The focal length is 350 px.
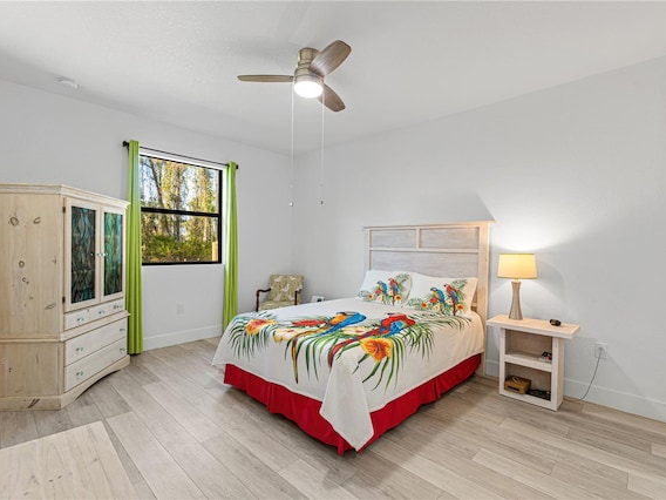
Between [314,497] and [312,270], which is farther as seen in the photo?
[312,270]

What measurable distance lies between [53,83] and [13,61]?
39 centimetres

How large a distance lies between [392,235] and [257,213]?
2094 mm

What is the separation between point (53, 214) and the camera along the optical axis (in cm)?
276

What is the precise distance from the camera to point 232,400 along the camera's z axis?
9.44 feet

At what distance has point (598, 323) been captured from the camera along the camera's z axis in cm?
294

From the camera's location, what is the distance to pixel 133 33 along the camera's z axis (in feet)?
7.98

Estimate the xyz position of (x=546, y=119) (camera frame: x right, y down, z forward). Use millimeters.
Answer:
(1975, -1207, 3204)

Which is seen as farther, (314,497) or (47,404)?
(47,404)

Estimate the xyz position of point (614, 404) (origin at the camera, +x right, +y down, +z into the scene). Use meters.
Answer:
(2.31, 1.26, 2.84)

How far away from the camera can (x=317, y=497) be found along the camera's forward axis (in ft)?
5.92

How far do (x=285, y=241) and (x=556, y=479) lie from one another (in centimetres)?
444

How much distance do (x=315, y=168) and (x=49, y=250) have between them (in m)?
3.48

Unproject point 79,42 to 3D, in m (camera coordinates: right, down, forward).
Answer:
(-1.84, -1.50, 2.54)

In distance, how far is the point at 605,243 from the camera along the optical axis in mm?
2907

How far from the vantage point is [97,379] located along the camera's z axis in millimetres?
3155

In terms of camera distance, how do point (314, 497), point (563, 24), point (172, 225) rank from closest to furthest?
point (314, 497), point (563, 24), point (172, 225)

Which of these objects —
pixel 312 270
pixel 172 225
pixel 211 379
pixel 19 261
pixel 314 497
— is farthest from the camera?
pixel 312 270

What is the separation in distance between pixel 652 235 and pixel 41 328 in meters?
4.83

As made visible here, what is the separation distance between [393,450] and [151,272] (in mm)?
3382

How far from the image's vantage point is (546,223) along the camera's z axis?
10.6 ft

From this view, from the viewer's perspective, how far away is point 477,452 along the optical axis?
7.22 feet

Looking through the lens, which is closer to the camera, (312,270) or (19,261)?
(19,261)
